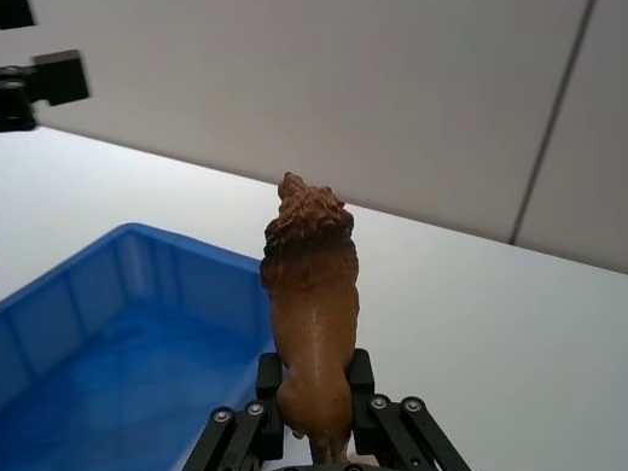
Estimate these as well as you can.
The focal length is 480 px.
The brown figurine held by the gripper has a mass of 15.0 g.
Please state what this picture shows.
The picture shows a brown animal figurine, resembling a lion, held in a black gripper above a white surface beside a blue container.
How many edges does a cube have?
A cube has twelve edges.
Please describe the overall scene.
A black gripper holds a brown figurine with a darker, textured mane in the centre of the view. A blue plastic container rests on a white surface to the left, and a pale wall with a dark vertical seam stands in the background. Part of a black mechanical object is visible at the upper left.
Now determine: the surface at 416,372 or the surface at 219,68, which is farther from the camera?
The surface at 219,68
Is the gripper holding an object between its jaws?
Yes, the gripper is holding an object between its jaws.
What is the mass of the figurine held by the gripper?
15.0 g
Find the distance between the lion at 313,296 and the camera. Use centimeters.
15.6 cm
